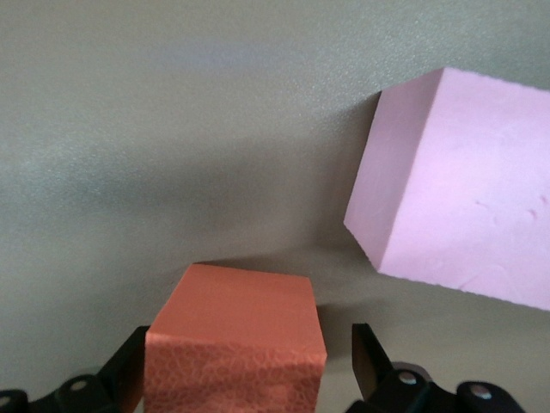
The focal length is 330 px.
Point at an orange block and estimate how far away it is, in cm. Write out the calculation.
Position in the image: (233, 322)
Opposite edges: (145, 338), (322, 338)
Apparent span = 322 - 145 = 177 px
Actual span ≈ 5.9 cm
Depth = focal length * actual span / apparent span = 330 * 5.9 / 177 = 11.0 cm
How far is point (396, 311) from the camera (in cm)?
17.2
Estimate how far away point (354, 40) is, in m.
0.143
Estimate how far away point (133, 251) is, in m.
0.164
